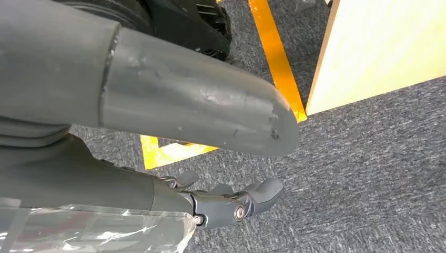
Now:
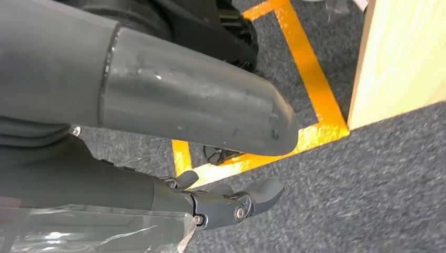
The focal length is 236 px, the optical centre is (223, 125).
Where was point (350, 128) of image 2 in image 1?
[307, 114]
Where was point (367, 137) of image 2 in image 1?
[321, 122]
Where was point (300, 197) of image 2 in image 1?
[260, 175]
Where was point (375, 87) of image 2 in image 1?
[331, 81]
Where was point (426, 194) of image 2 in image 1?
[362, 172]
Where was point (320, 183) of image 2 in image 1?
[278, 163]
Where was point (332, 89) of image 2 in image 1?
[294, 76]
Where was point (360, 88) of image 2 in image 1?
[319, 81]
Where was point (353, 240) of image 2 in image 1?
[302, 210]
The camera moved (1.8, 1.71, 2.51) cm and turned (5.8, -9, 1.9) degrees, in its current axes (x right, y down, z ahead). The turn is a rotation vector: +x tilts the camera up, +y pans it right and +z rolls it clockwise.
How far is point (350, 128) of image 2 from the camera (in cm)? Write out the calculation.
Match in image 1: (307, 114)
Lens distortion: small
Without the rotation = (307, 114) rotated by (-5.8, 9, -1.9) degrees = (352, 134)
Shift in y = 134 - 128 = 6 px, too small to triangulate
Estimated depth ≈ 66.6 cm
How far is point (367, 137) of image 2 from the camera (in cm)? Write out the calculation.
Match in image 1: (321, 122)
Lens distortion: small
Without the rotation = (321, 122) rotated by (-5.8, 9, -1.9) degrees = (369, 143)
Shift in y = 143 - 137 = 6 px, too small to triangulate
Estimated depth ≈ 64.3 cm
